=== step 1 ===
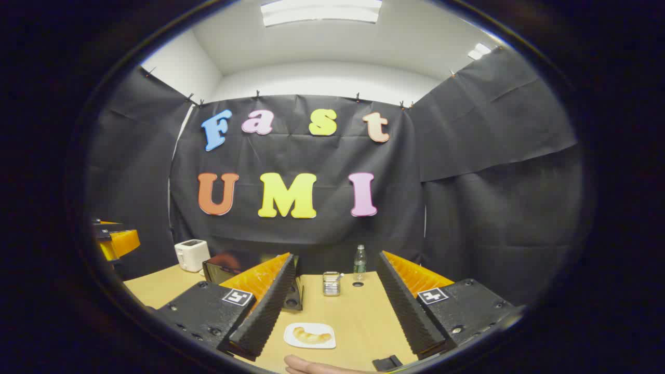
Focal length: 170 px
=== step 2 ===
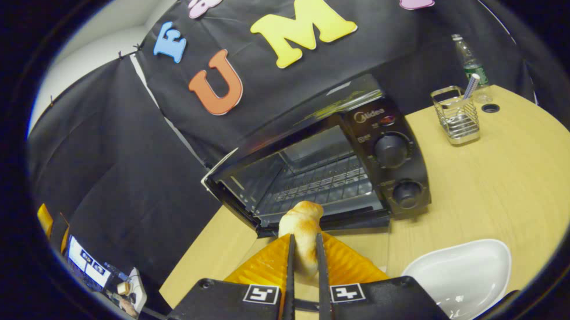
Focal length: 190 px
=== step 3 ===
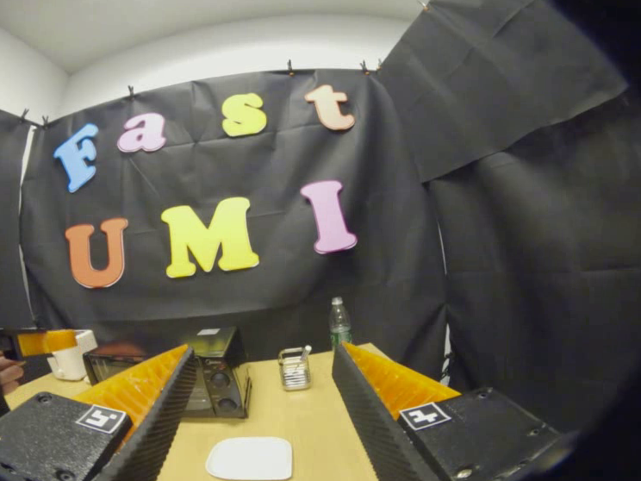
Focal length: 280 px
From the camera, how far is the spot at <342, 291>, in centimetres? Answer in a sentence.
In camera coordinates, the spot at <342, 291> has a depth of 99.4 cm.
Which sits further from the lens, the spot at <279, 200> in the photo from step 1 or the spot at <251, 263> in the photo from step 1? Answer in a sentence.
Of the spot at <251, 263> in the photo from step 1 and the spot at <279, 200> in the photo from step 1, the one sitting further away is the spot at <279, 200> in the photo from step 1.
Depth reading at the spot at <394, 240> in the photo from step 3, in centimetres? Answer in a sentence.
The camera is separated from the spot at <394, 240> in the photo from step 3 by 103.8 cm.
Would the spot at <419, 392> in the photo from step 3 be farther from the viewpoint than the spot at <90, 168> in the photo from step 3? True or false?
False.
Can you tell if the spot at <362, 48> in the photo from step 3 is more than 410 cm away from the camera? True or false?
False.
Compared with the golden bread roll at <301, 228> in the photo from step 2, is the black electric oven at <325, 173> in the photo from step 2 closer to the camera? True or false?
False.
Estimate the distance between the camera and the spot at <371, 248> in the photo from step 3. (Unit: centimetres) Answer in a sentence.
The camera is separated from the spot at <371, 248> in the photo from step 3 by 103.6 cm.
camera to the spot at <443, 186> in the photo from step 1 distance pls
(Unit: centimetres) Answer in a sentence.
Measured from the camera, the spot at <443, 186> in the photo from step 1 is 83.2 cm away.
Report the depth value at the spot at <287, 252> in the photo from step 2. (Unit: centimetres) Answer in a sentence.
The spot at <287, 252> in the photo from step 2 has a depth from the camera of 11.3 cm.
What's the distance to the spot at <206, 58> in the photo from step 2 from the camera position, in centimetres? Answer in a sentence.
Measured from the camera, the spot at <206, 58> in the photo from step 2 is 73.1 cm away.
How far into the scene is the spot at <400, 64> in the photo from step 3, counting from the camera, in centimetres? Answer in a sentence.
Along the camera's viewing axis, the spot at <400, 64> in the photo from step 3 is 100.8 cm out.
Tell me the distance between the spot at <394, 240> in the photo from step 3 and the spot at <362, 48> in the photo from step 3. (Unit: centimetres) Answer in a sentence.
The direct distance between the spot at <394, 240> in the photo from step 3 and the spot at <362, 48> in the photo from step 3 works out to 191.2 cm.
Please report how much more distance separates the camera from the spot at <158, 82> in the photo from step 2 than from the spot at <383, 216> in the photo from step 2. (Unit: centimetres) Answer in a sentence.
Measured from the camera, the spot at <158, 82> in the photo from step 2 sits behind the spot at <383, 216> in the photo from step 2 by 67.9 cm.
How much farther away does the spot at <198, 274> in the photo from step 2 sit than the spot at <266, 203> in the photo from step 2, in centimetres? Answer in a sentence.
Subtracting the depth of the spot at <266, 203> in the photo from step 2 from that of the spot at <198, 274> in the photo from step 2 gives 8.1 cm.
